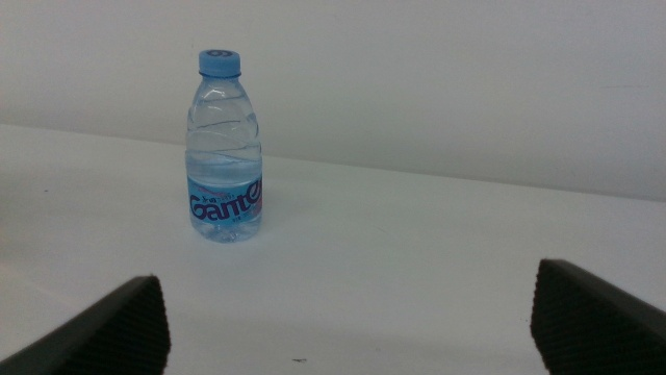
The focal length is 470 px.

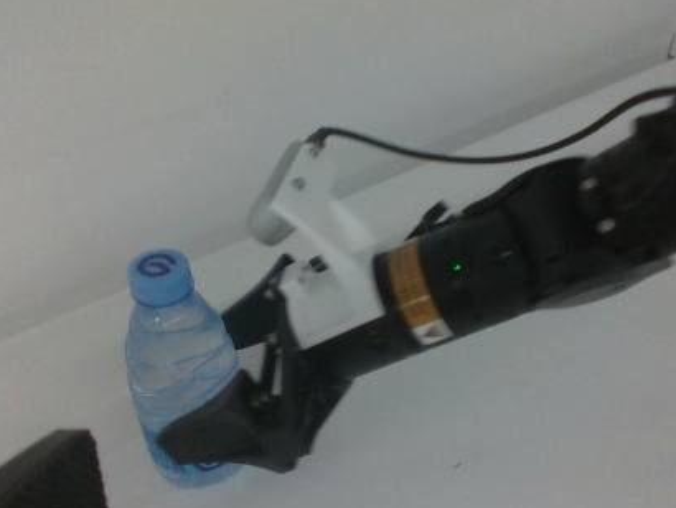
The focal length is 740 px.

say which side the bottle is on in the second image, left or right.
left

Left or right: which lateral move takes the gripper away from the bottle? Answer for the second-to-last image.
right

